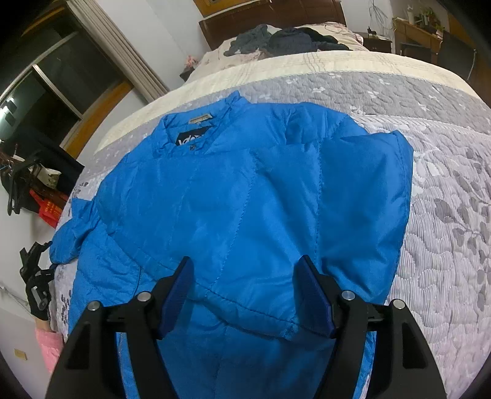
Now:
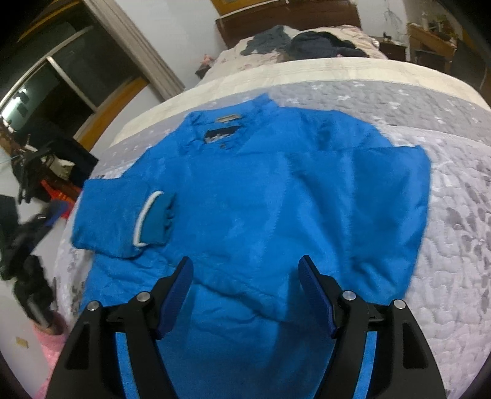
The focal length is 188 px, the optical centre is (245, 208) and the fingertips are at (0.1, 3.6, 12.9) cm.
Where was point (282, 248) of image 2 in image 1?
[248, 250]
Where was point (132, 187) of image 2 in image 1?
[108, 193]
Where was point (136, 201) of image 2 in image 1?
[112, 207]
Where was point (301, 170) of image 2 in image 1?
[267, 166]
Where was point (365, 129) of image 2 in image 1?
[337, 119]
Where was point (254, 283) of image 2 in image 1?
[215, 287]
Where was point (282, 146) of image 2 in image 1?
[249, 143]
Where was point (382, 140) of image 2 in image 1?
[357, 129]
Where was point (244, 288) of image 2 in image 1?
[205, 293]
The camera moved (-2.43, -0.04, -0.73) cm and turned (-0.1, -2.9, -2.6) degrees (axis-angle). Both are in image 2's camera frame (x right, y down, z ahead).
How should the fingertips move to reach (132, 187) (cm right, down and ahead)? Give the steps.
In image 1: (108, 193)
Lens distortion: too large to triangulate
Depth by eye ≈ 26.0 cm
Right of the camera ≈ -18.1 cm
Down from the camera ≈ -3.4 cm
From the fingertips = (right, down, depth) - fingertips = (-18.1, -3.4, 26.0) - (0.1, 3.6, 12.9) = (-18.2, -7.0, 13.1) cm
Between the fingers? no
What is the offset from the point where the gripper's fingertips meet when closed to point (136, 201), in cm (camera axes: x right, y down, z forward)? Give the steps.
In image 1: (112, 207)
Lens distortion: too large to triangulate
Depth by eye ≈ 24.3 cm
Right of the camera ≈ -16.0 cm
Down from the camera ≈ -1.1 cm
From the fingertips = (right, down, depth) - fingertips = (-16.0, -1.1, 24.3) - (0.1, 3.6, 12.9) = (-16.1, -4.7, 11.4) cm
Between the fingers? no
